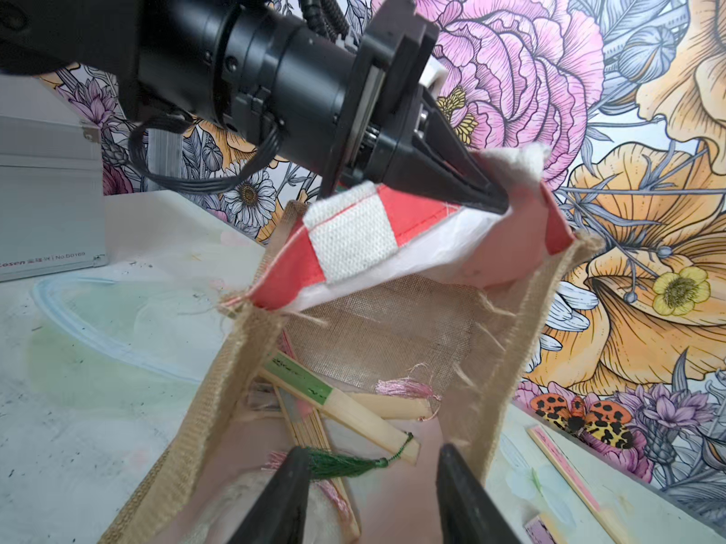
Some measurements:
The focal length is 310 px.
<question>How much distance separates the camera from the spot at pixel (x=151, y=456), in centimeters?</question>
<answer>Roughly 24.9 centimeters from the viewpoint.</answer>
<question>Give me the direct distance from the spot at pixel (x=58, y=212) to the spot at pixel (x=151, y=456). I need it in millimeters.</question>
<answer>approx 270 millimeters</answer>
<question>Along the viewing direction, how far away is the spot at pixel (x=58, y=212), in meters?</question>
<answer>I'd say 0.342 meters.</answer>
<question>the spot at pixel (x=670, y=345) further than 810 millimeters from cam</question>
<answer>No.</answer>
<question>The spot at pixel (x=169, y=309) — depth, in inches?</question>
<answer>14.9 inches.</answer>
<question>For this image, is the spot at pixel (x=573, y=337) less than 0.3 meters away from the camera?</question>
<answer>No.</answer>
